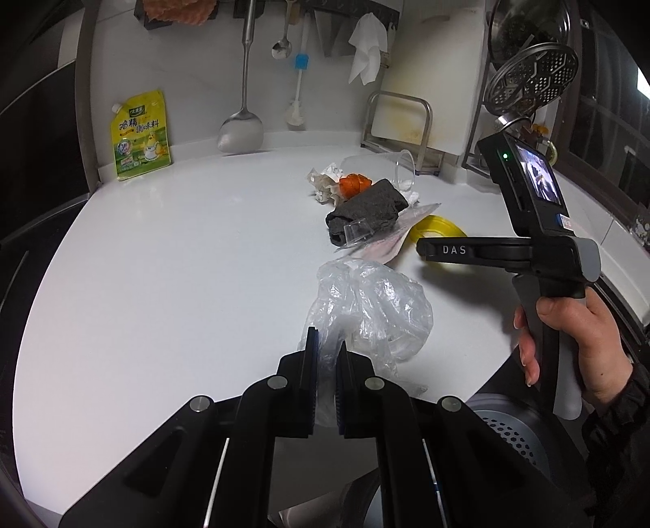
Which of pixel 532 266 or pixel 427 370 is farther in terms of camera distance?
pixel 427 370

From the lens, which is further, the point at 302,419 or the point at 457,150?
the point at 457,150

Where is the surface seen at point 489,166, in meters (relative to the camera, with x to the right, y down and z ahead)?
(0.120, -0.077, 0.142)

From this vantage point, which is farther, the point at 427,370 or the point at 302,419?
the point at 427,370

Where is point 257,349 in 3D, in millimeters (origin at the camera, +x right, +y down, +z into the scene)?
(-44, 51, 154)

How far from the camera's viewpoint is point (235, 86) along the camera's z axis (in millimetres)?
394

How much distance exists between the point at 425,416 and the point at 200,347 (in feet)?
0.467

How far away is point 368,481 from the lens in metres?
0.098

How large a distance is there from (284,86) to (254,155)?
0.183 m

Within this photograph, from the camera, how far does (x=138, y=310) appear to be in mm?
159

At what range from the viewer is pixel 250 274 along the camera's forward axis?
206 millimetres

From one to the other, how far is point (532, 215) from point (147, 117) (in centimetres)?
60.6

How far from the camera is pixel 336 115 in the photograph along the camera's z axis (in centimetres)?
54.7

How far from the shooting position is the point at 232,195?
1.044ft

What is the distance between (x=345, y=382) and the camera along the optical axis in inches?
3.09

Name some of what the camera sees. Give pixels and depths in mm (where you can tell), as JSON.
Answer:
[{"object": "white counter", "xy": [183, 264], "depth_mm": 204}, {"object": "crumpled clear plastic bag", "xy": [374, 309]}, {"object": "yellow seasoning pouch", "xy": [140, 136], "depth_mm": 345}]

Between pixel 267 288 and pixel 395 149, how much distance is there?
0.502 m

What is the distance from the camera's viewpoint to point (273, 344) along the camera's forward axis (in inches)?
6.23
